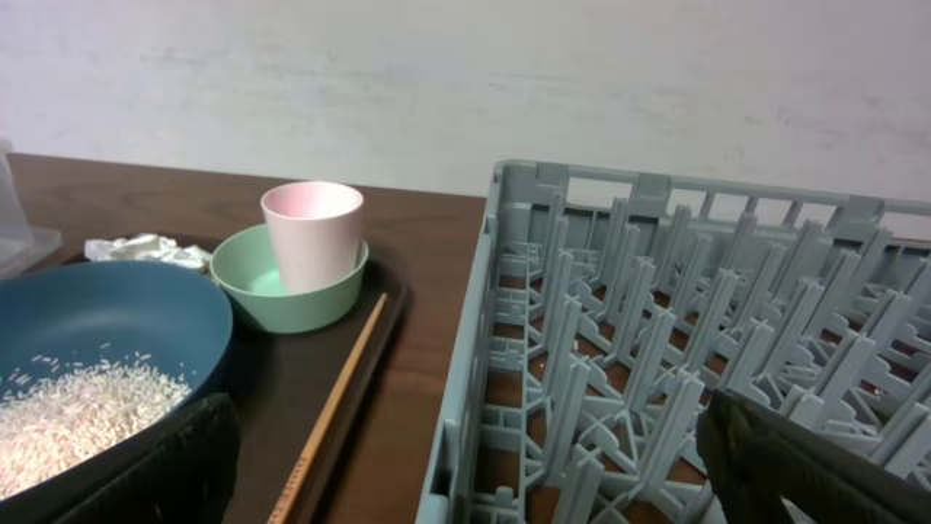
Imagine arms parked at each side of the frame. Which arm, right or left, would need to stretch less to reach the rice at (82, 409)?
Left.

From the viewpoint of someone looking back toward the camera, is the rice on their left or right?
Right.

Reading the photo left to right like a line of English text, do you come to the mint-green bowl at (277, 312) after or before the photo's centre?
Before.

